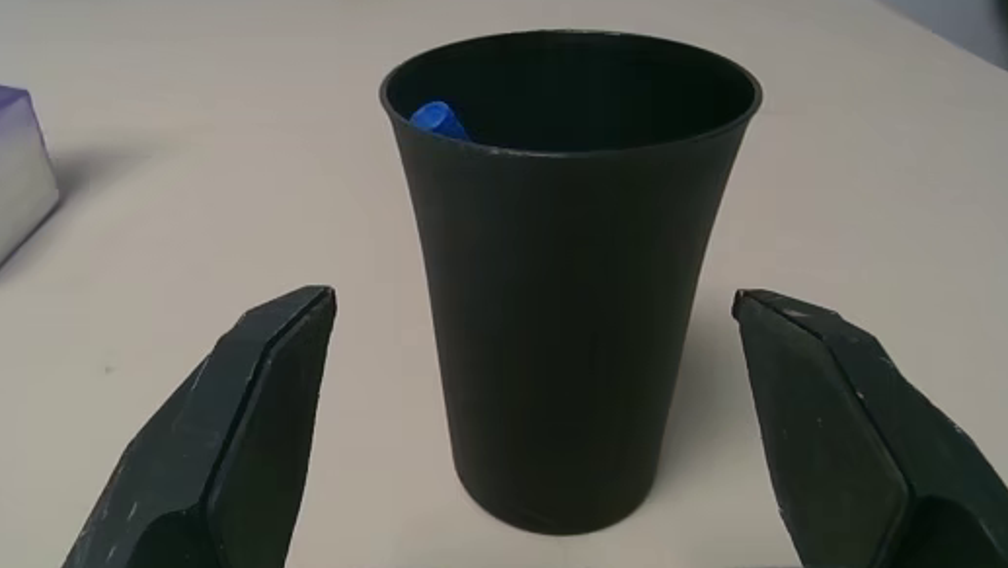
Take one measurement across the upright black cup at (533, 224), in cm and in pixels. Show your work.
True size: about 12.7 cm
Edge pixels: (461, 481), (589, 31)
Size in pixels = sqrt((589 - 461)^2 + (481 - 31)^2) = 468 px
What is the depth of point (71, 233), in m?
0.361
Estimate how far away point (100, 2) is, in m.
0.791
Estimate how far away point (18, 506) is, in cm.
21.8
